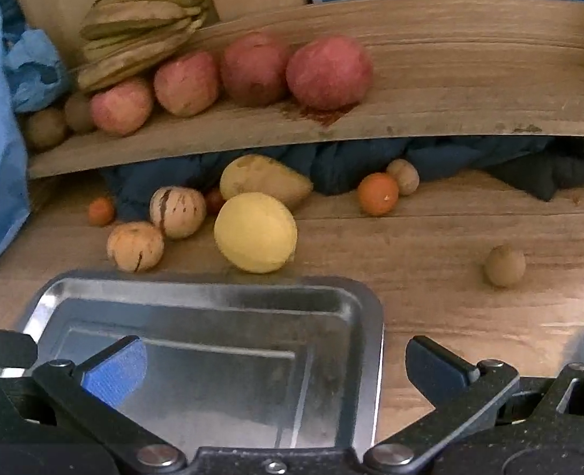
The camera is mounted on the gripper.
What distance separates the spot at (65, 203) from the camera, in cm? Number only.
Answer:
44.4
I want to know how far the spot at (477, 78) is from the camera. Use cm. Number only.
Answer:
30.1
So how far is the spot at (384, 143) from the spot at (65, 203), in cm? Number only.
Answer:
38.6
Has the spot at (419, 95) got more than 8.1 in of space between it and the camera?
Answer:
yes
